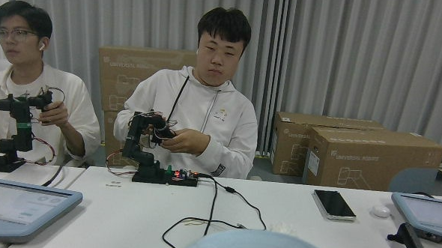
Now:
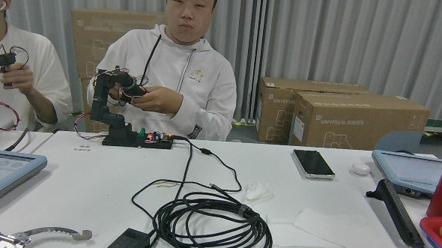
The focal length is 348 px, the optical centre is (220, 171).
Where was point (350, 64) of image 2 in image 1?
[365, 100]
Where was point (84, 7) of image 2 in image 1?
[110, 44]
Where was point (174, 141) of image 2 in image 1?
[200, 178]
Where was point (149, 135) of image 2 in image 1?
[176, 172]
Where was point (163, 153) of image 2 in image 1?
[190, 190]
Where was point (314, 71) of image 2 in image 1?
[328, 107]
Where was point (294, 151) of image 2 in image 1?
[315, 191]
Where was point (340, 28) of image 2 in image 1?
[354, 67]
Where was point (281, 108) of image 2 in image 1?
[296, 142]
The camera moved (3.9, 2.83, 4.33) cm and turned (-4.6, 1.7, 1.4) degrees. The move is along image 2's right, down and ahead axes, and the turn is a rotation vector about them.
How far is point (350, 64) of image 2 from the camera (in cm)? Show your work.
In image 1: (365, 100)
Lens distortion: small
Corrected for the turn = (365, 100) rotated by (4.6, -1.7, -1.4) degrees = (354, 68)
Disparity in x = 354 - 350 = 4 px, too small to triangulate
Depth by eye: about 315.6 cm
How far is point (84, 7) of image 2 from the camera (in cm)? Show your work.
In image 1: (110, 44)
Lens distortion: small
Corrected for the turn = (110, 44) rotated by (4.6, -1.7, -1.4) degrees = (91, 13)
Disparity in x = 91 - 84 = 7 px, too small to triangulate
Depth by eye: about 286.5 cm
